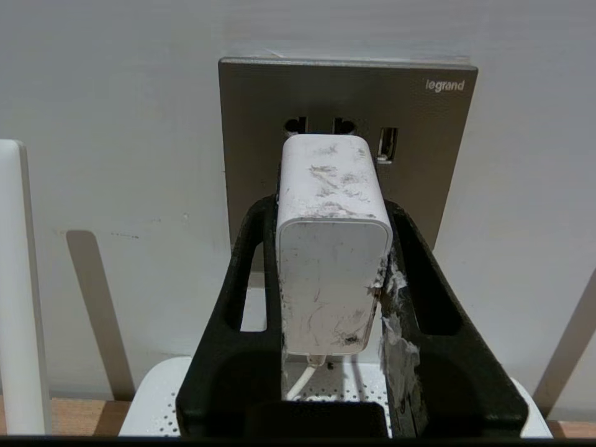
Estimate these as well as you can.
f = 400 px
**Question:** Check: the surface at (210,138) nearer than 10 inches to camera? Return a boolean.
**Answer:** true

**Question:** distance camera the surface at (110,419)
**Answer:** about 9.1 inches

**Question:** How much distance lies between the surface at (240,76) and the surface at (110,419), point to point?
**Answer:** about 8.2 inches

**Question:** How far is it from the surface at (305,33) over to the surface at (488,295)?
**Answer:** about 5.9 inches

